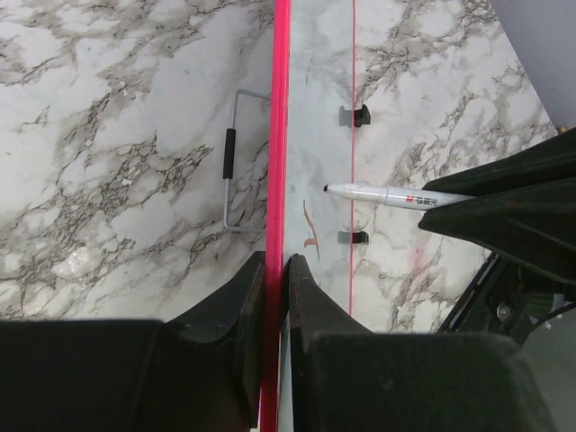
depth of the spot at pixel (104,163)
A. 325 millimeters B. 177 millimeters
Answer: A
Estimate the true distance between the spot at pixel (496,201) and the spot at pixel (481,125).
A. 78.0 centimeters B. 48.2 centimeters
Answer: B
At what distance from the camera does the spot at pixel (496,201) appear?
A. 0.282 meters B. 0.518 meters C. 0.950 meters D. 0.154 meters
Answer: D
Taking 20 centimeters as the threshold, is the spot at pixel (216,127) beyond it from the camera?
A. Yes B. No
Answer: A
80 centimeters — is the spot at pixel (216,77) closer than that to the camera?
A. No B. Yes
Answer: B
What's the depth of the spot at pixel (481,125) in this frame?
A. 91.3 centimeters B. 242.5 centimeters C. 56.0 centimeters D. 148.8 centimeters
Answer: C
